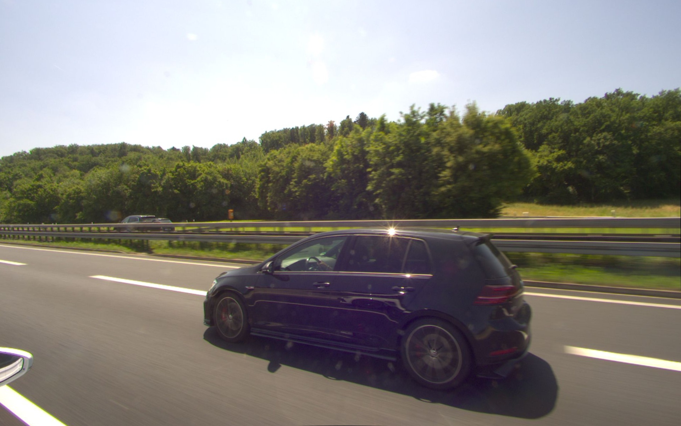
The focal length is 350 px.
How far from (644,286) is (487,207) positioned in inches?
970

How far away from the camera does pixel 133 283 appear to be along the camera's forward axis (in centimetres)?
892

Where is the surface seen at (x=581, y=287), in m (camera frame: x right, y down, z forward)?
(5.63, 1.53, 8.14)

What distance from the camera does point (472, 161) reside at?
30981mm

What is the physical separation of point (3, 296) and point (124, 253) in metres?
11.4

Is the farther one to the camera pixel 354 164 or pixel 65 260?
pixel 354 164

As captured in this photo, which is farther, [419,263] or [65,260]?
[65,260]

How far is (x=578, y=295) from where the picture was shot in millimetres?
7442

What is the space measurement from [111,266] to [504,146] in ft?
101

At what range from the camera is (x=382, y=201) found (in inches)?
1475

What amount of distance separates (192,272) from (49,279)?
3.63 metres

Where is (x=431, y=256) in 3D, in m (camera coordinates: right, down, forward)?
(0.86, 0.34, 3.29)

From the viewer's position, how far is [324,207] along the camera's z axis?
2036 inches

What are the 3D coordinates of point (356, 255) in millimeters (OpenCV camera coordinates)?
(170, 375, 3762)

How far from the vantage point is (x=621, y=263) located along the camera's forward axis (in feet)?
28.7

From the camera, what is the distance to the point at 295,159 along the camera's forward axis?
52.8 metres

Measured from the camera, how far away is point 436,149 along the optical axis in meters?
33.5

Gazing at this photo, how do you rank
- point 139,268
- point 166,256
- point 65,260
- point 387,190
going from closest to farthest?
1. point 139,268
2. point 65,260
3. point 166,256
4. point 387,190

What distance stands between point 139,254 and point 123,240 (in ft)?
16.2

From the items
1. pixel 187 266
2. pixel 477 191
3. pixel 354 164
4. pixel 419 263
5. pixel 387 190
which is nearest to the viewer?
pixel 419 263

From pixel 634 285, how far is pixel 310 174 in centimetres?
4537

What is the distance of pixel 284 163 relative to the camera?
54.7m

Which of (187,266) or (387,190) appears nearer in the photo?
(187,266)
